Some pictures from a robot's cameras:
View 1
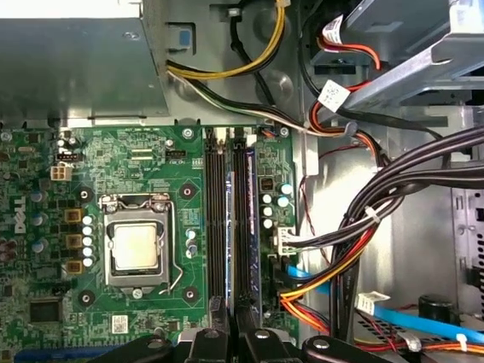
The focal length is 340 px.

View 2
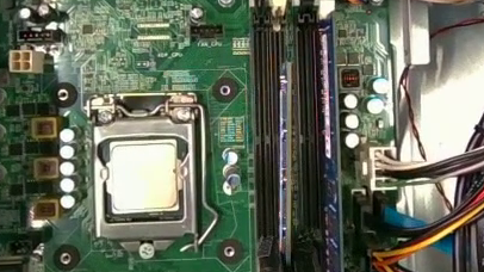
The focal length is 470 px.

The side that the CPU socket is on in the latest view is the left.
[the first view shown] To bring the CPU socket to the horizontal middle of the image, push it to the right.
